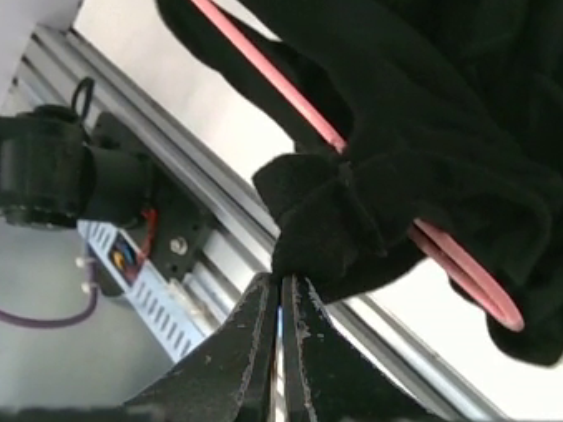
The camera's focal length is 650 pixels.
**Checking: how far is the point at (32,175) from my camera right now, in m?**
0.463 m

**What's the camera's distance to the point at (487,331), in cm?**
34.8 cm

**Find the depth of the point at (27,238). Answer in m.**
0.713 m

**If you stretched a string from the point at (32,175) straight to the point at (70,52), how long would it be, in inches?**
11.2 in

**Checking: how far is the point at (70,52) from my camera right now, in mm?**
701 mm

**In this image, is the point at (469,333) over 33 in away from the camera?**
no

